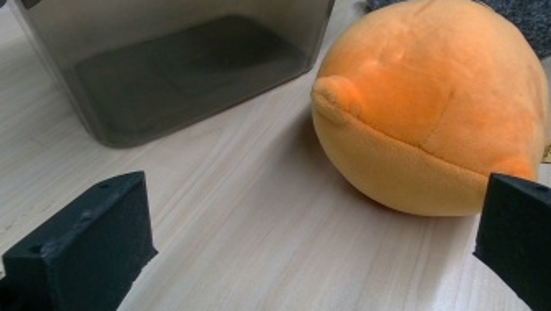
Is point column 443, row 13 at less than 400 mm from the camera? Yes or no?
Yes
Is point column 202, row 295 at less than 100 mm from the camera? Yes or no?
No
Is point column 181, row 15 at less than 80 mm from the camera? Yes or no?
No
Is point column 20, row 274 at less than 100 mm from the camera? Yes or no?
Yes
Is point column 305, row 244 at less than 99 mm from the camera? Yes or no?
No
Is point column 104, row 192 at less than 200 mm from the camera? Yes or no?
Yes
